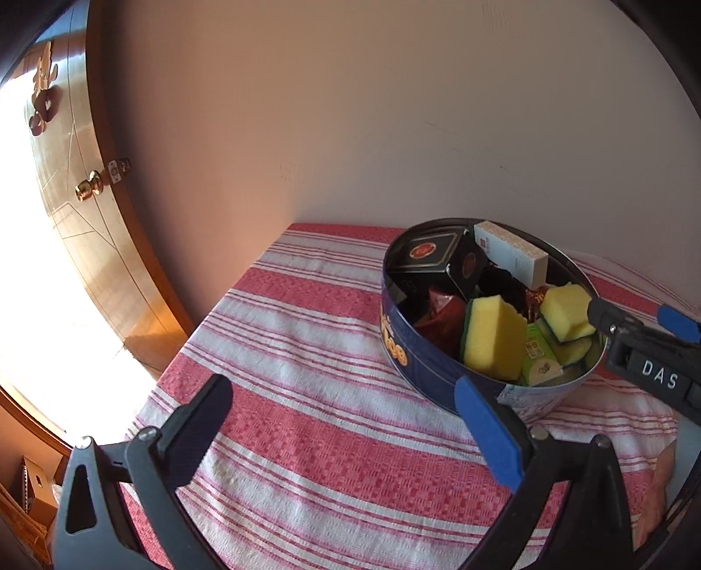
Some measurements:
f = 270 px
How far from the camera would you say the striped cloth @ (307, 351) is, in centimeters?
26.5
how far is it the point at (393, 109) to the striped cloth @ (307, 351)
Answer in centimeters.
35.5
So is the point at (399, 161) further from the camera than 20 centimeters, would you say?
yes
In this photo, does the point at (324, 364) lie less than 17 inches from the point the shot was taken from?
yes
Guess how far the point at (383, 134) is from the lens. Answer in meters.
0.351
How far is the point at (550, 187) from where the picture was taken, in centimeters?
30.3
